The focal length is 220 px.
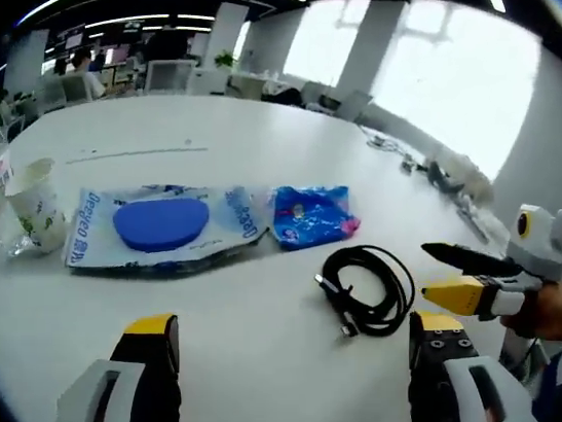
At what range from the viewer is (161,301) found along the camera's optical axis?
0.486 ft

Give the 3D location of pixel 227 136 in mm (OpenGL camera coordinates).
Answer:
(-120, 168, -460)

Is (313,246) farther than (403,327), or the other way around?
(313,246)

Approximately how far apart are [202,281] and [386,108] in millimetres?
2647

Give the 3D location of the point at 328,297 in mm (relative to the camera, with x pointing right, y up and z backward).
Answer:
(45, -83, -193)

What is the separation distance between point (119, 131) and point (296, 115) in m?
0.675

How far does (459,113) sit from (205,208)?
2.297 m

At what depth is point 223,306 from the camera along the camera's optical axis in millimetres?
163

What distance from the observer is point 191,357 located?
0.396 feet

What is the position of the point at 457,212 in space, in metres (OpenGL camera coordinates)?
(0.600, 0.005, -0.564)

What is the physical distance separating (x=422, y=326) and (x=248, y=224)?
0.580 ft

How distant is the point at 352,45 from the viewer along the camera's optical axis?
7.549 ft

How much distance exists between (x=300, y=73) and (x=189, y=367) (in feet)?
13.591

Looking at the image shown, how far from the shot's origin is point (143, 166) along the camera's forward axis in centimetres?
29.0

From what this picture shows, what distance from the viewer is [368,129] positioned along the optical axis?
4.098 feet

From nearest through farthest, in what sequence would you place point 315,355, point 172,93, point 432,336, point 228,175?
point 432,336 → point 315,355 → point 228,175 → point 172,93

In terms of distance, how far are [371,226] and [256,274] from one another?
20.9 cm

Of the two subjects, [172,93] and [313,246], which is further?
[172,93]

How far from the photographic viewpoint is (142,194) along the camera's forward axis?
22.7cm

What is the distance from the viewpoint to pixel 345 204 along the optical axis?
301mm

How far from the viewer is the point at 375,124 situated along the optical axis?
227.1cm

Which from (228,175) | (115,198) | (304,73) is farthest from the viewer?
(304,73)

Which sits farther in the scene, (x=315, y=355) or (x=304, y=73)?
(x=304, y=73)
